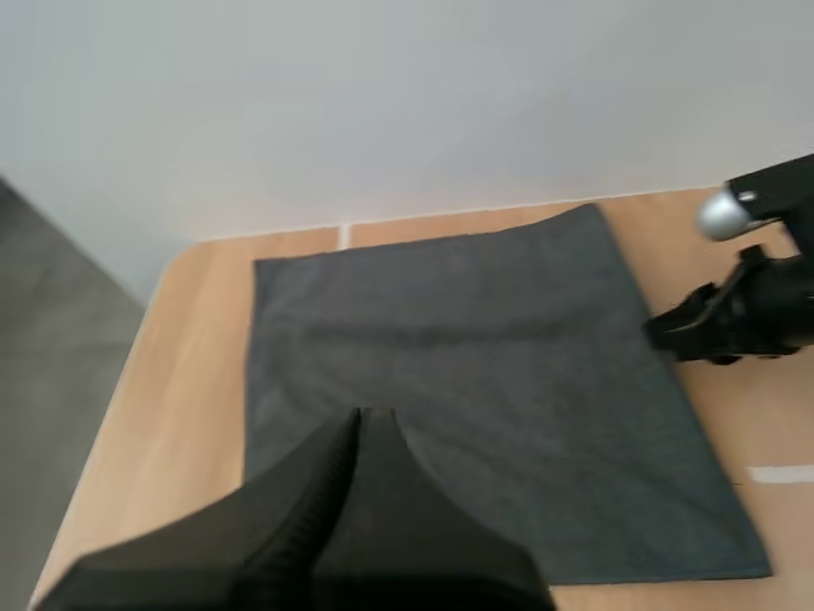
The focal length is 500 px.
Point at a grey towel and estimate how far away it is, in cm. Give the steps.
Position in the image: (515, 368)
Endpoints: (247, 408), (681, 391)
Size in the image = sqrt((681 - 247)^2 + (408 - 391)^2) = 434 px
Physical size: about 36.2 cm
Distance = focal length * physical size / size in the image = 500 * 36.2 / 434 = 41.7 cm
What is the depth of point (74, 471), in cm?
119.0
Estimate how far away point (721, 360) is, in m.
0.376
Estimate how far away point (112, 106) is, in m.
0.474
